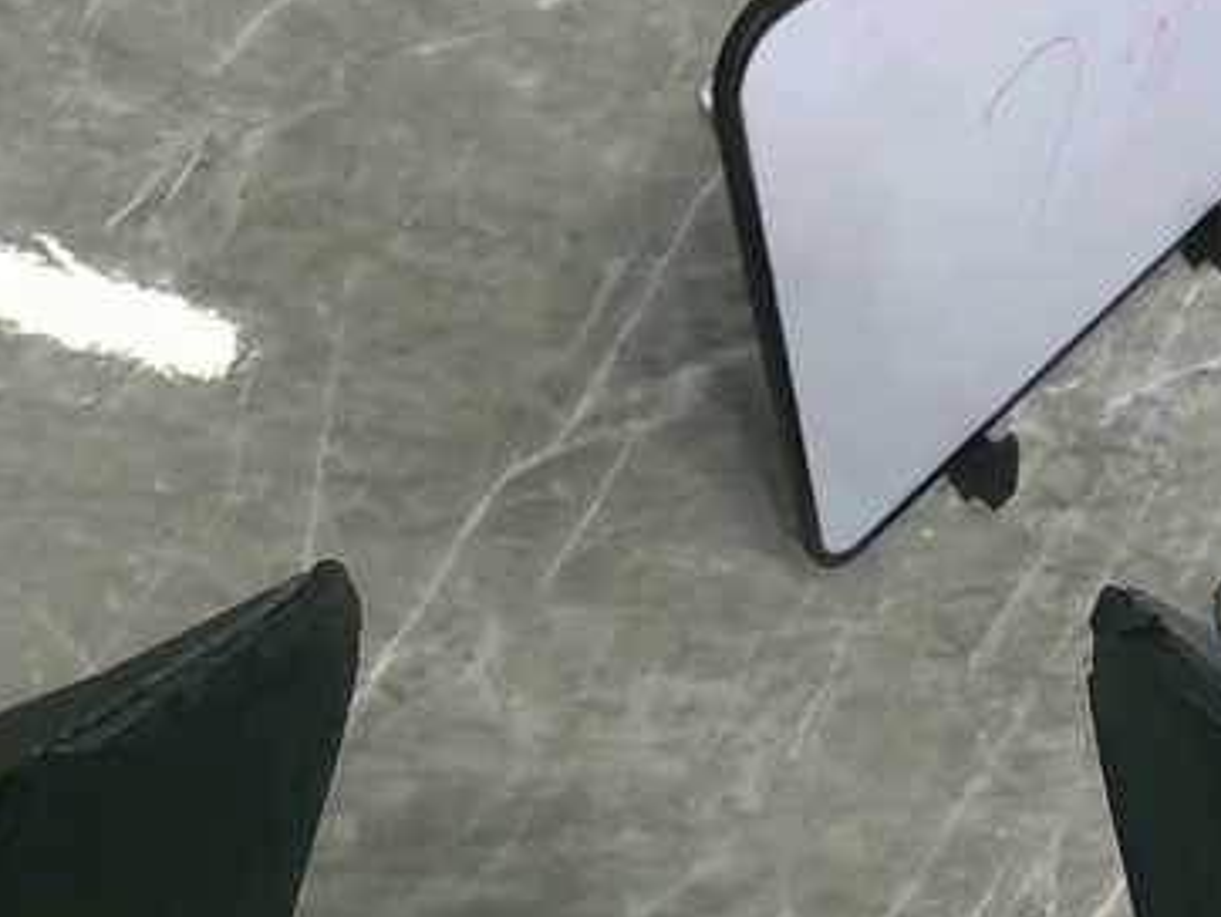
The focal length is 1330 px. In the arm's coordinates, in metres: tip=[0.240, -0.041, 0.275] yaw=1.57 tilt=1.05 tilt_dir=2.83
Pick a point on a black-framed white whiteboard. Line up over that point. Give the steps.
Black-framed white whiteboard: pixel (983, 112)
Going straight down, the gripper lands at: (330, 579)
Offset right in the image ≈ 0.148 m
Offset up in the image ≈ 0.129 m
Image right, in the arm's axes = (cos(yaw), sin(yaw)) = (cos(1.57), sin(1.57)) = (0.001, 1.000)
Image up, in the arm's axes = (-sin(yaw), cos(yaw)) = (-1.000, 0.001)
Move = offset right * image right + offset up * image up = 0.148 * (0.001, 1.000) + 0.129 * (-1.000, 0.001) = (-0.129, 0.148) m
Target = tip + move = (0.240, -0.041) + (-0.129, 0.148) = (0.111, 0.107) m
Length of the move = sqrt((-0.129)^2 + 0.148^2) = 0.196 m
Lined up already (within 0.02 m)? 0.196 >= 0.02, so no
